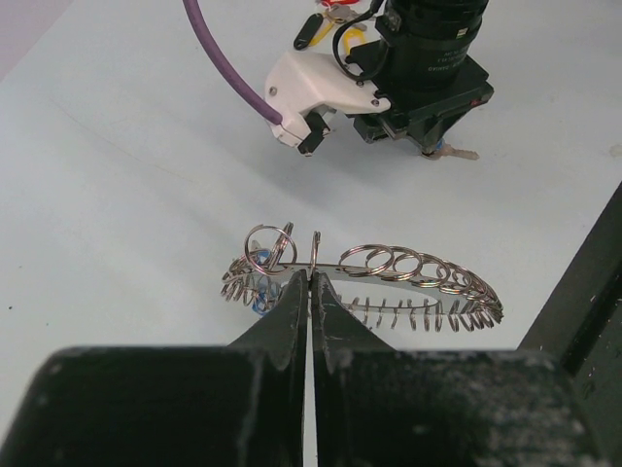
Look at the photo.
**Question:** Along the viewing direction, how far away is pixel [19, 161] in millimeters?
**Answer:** 464

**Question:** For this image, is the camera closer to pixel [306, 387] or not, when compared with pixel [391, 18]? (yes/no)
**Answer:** yes

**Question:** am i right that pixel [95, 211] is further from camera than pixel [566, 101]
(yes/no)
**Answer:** yes

